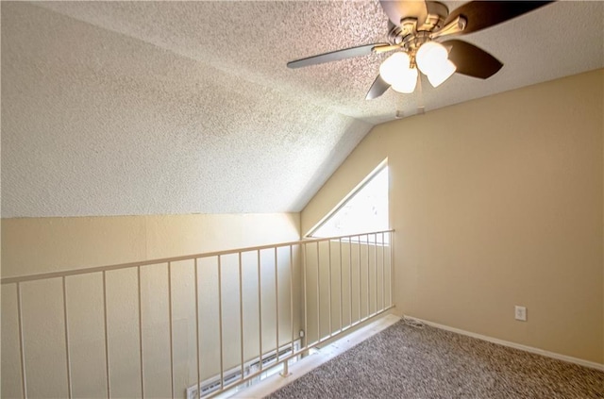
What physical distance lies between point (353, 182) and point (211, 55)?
2.21 meters

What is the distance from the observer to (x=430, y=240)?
282cm

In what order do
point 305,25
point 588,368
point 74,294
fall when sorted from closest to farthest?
point 305,25 → point 588,368 → point 74,294

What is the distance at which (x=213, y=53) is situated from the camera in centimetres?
177

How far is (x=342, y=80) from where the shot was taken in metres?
2.14

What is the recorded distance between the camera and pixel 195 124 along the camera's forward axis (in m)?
2.28

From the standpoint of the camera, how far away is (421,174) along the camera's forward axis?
2.88m

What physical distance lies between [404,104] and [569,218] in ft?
5.01

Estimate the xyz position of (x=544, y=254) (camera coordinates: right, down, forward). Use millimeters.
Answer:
(1867, 422, 2219)

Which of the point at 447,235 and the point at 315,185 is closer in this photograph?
the point at 447,235

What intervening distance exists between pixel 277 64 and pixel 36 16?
1.24m

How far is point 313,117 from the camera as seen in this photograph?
2.78 m

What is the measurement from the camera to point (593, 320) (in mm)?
2025

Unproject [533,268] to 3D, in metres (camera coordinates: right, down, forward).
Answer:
(1.82, 0.54, 2.27)

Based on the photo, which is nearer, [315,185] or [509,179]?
[509,179]

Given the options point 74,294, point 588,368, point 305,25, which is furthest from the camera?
point 74,294

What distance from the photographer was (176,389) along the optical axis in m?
2.99

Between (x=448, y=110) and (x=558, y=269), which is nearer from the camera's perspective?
(x=558, y=269)

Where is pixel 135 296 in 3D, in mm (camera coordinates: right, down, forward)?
(-1605, 937, 2771)

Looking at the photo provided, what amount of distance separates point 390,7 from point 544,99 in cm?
196

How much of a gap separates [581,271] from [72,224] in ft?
13.1

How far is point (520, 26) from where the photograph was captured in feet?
5.06

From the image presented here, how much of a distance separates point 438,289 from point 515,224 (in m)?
0.89
